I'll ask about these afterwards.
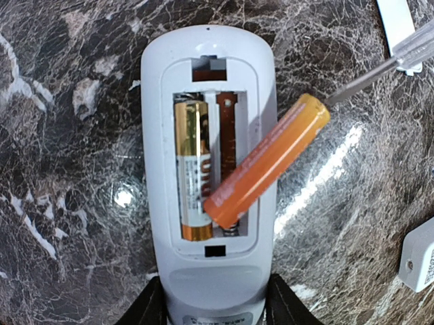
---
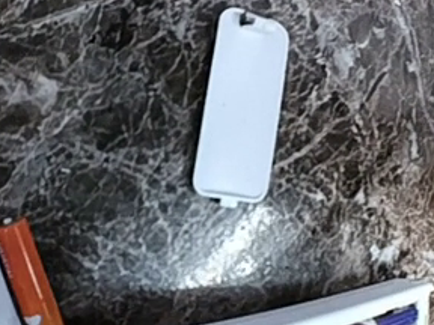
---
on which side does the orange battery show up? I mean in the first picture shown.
right
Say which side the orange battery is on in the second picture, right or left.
left
